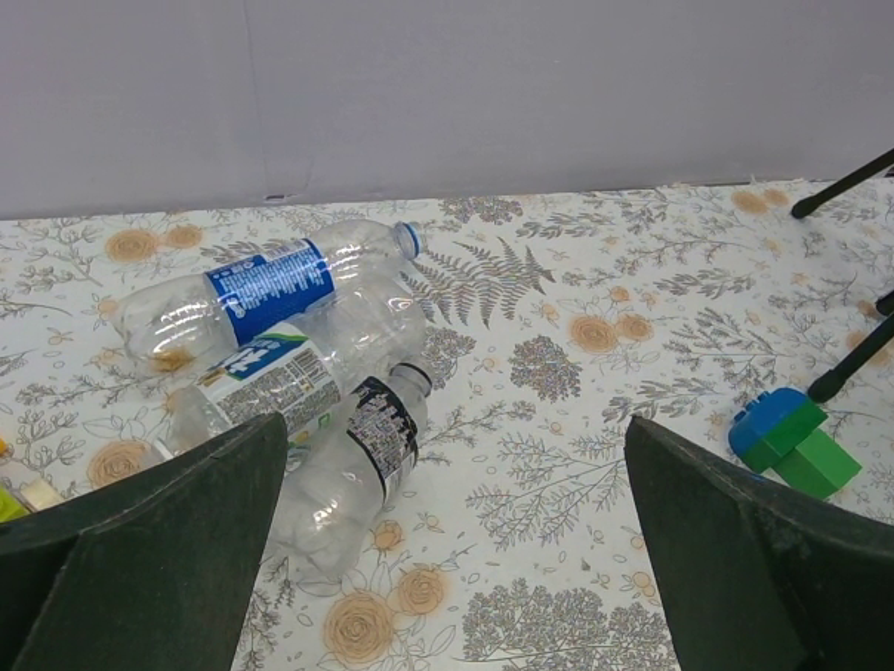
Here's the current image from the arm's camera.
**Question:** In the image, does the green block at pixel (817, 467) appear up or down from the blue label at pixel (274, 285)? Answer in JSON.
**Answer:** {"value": "down"}

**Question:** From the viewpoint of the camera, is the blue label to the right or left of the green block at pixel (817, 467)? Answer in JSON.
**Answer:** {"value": "left"}

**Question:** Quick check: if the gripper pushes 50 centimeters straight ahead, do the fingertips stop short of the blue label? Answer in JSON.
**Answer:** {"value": false}

